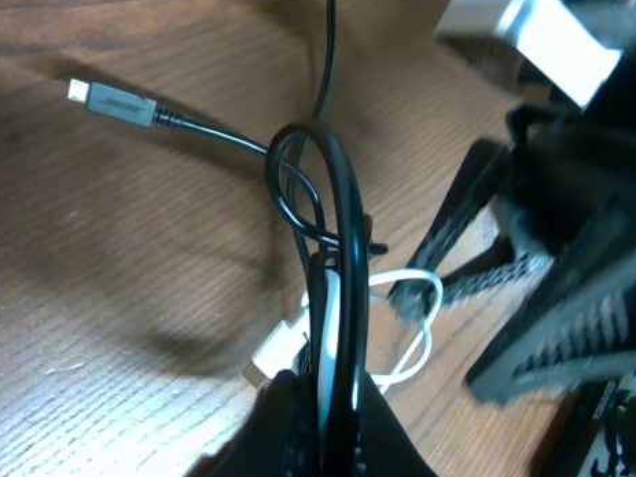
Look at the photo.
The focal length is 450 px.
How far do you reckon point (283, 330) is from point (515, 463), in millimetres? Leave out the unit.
230
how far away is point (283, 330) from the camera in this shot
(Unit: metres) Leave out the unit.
0.233
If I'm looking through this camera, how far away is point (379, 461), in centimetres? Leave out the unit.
6.0
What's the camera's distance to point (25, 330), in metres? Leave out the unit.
0.170
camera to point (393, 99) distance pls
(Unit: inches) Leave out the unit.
11.8
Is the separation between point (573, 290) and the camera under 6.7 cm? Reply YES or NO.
NO
